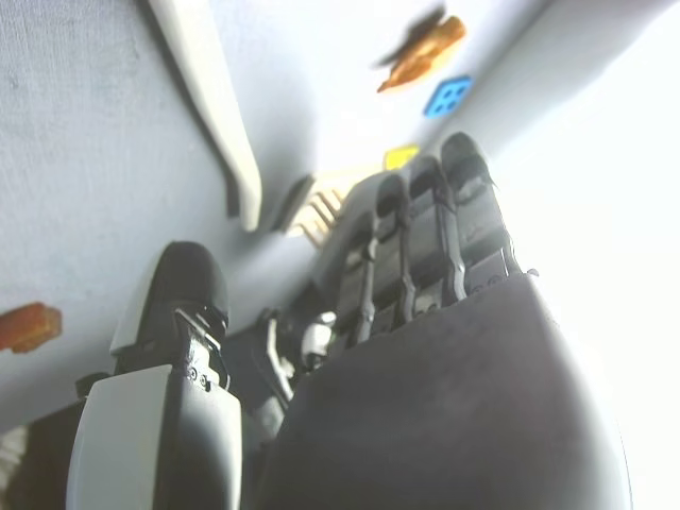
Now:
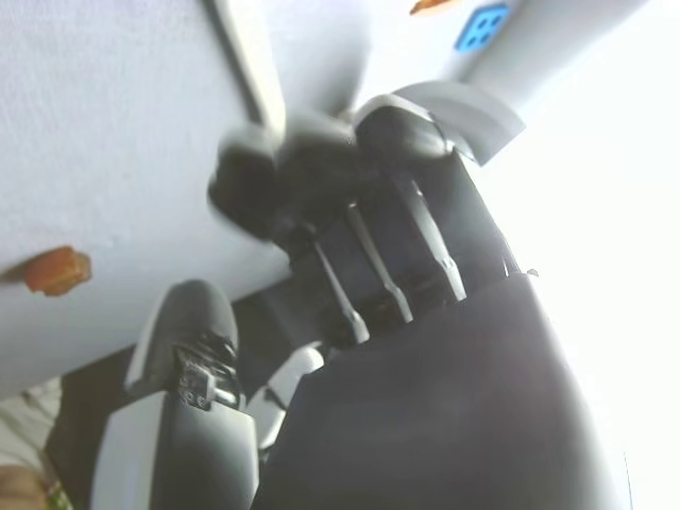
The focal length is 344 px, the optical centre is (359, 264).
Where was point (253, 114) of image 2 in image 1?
[229, 178]
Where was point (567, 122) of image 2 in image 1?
[532, 178]
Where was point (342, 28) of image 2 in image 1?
[313, 104]
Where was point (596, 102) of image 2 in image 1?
[557, 161]
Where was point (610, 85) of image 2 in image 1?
[568, 147]
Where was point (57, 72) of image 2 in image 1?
[34, 154]
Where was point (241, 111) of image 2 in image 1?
[217, 176]
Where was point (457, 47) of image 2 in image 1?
[425, 113]
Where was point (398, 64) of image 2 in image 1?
[370, 130]
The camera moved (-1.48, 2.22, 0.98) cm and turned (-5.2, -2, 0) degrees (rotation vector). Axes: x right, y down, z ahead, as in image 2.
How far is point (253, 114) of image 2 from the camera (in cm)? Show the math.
Same point in image 1: (229, 178)
Lens distortion: small
Without the rotation = (229, 178) rotated by (5.2, 2, 0) degrees = (239, 145)
Disparity in y = 145 - 114 = 31 px
Pixels from centre = 145 - 264 = -119 px
Depth = (focal length * move down - pixels from centre * move ahead) / disparity = (344 * 2.22 - (-119) * 0.98) / 31 = (763.68 - (-116.62)) / 31 = 880.3 / 31 = 28.4 cm
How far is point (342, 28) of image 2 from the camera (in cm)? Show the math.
Same point in image 1: (313, 104)
Lens distortion: small
Without the rotation = (313, 104) rotated by (5.2, 2, 0) degrees = (323, 65)
Disparity in y = 65 - 28 = 37 px
Pixels from centre = 65 - 264 = -199 px
Depth = (focal length * move down - pixels from centre * move ahead) / disparity = (344 * 2.22 - (-199) * 0.98) / 37 = (763.68 - (-195.02)) / 37 = 958.7 / 37 = 25.9 cm
